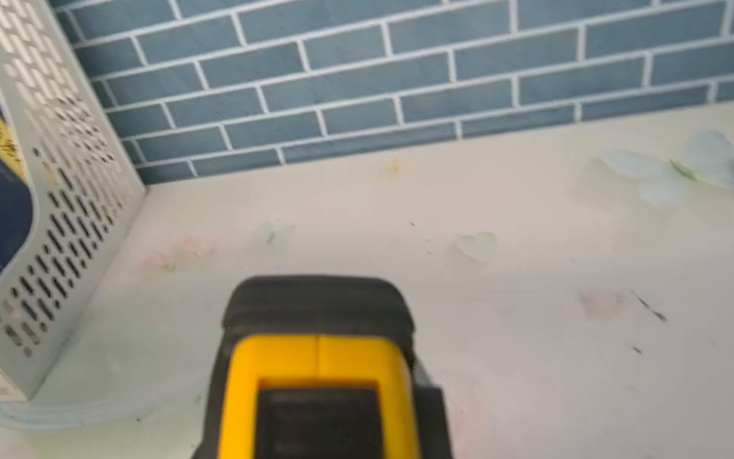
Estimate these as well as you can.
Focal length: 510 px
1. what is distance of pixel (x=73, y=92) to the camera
It's about 47.2 cm away.
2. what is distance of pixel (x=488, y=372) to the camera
It's about 37.3 cm away.
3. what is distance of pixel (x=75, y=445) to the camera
It's about 38.3 cm away.
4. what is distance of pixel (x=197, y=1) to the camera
It's about 49.4 cm away.
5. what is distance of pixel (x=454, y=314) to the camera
It's about 41.0 cm away.
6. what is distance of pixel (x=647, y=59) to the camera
It's about 53.3 cm away.
